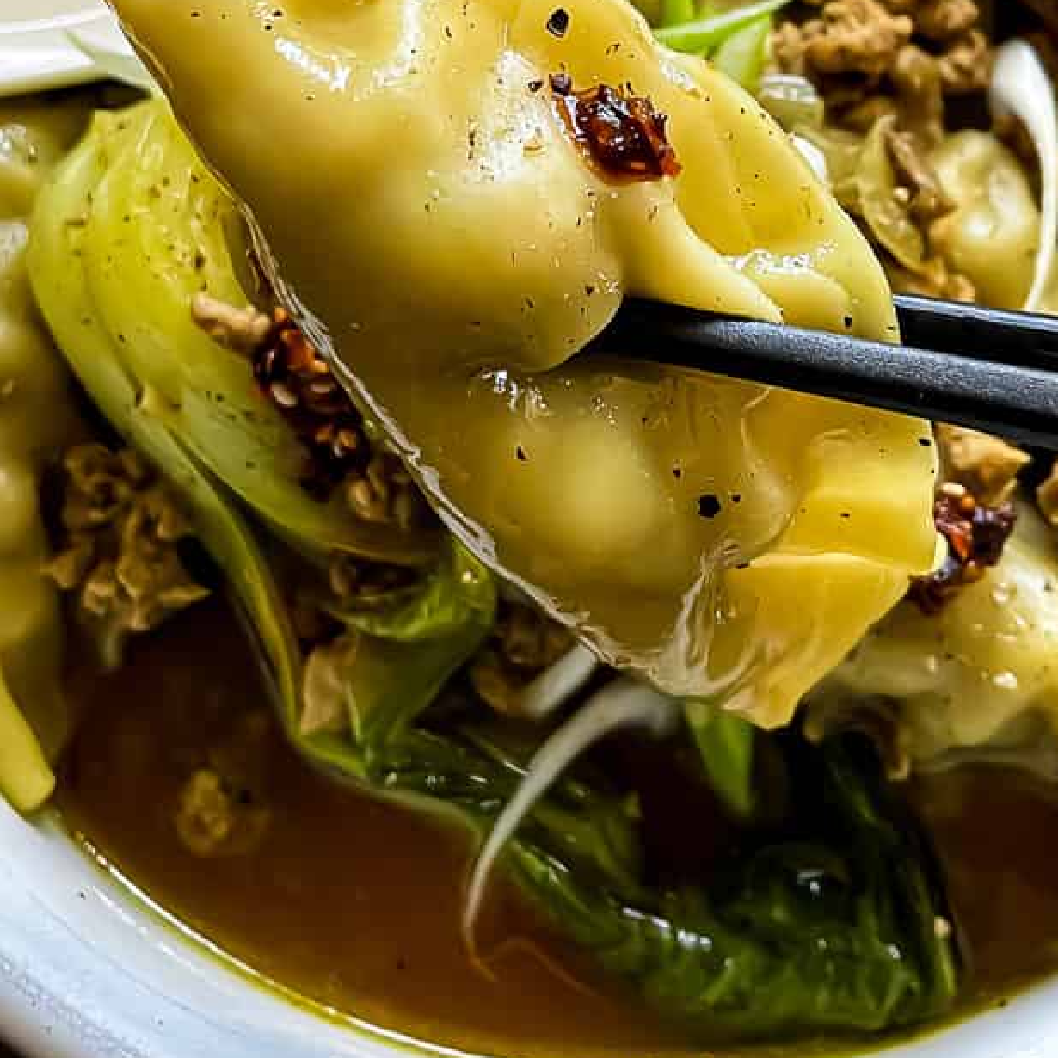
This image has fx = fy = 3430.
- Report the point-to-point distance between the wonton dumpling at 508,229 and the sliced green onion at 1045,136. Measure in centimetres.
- 9.6 centimetres
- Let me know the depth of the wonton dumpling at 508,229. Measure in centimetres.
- 25.3 centimetres
